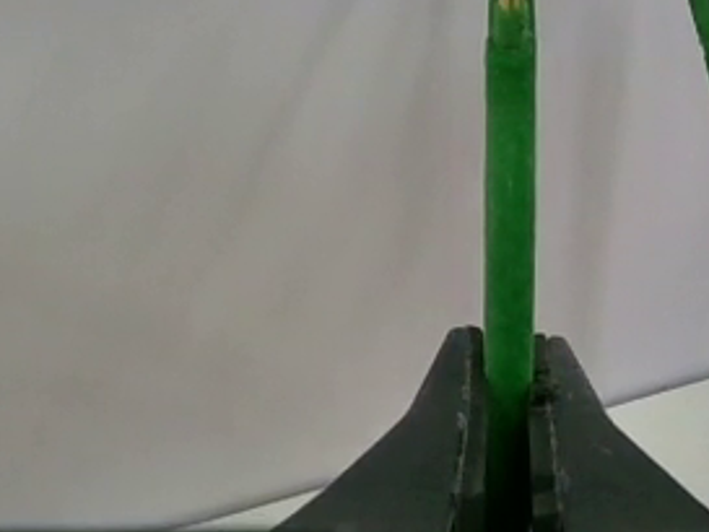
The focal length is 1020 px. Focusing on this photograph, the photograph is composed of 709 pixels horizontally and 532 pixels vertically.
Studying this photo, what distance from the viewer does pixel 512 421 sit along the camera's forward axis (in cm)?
10.9

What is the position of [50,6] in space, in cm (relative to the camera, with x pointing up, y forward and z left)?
(9.4, 38.5, 10.8)

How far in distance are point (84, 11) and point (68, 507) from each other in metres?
0.324

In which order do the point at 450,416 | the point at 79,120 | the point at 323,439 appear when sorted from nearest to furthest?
the point at 450,416 → the point at 79,120 → the point at 323,439

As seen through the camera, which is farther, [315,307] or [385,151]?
[315,307]

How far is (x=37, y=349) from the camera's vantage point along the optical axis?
1.675ft

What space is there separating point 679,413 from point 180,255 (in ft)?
1.169

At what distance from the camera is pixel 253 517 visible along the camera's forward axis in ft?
2.135

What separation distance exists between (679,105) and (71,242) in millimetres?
289

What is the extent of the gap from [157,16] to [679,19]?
0.739ft

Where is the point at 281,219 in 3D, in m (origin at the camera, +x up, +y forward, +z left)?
(0.022, 0.483, 0.032)

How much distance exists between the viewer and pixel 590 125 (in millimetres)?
479

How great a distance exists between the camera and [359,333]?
1.825ft

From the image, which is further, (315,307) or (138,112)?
(315,307)

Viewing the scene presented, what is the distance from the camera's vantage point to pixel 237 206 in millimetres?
472

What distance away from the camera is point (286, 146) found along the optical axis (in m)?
0.453

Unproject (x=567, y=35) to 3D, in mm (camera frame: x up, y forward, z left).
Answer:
(102, 437, -94)

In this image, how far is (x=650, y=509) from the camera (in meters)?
0.081

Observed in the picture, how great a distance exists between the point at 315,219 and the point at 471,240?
85mm

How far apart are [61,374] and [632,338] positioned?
32.8 cm

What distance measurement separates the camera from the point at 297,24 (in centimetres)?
40.9

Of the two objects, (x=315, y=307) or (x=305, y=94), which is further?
(x=315, y=307)

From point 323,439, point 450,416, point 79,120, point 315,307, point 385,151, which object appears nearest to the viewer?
point 450,416
